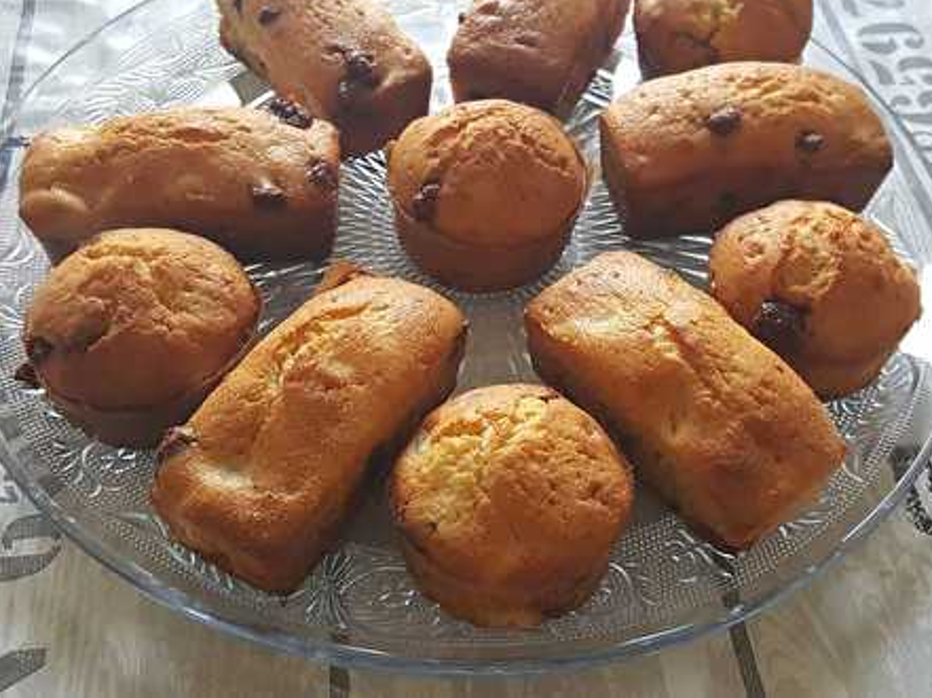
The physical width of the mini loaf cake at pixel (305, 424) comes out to 4.4 centimeters.
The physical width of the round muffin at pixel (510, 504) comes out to 6.3 centimeters.
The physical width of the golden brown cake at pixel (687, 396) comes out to 4.6 centimeters.
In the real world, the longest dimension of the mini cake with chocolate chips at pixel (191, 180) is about 9.6 centimeters.
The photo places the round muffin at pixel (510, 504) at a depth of 46.6 centimeters.
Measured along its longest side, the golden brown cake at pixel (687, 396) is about 9.1 centimeters.
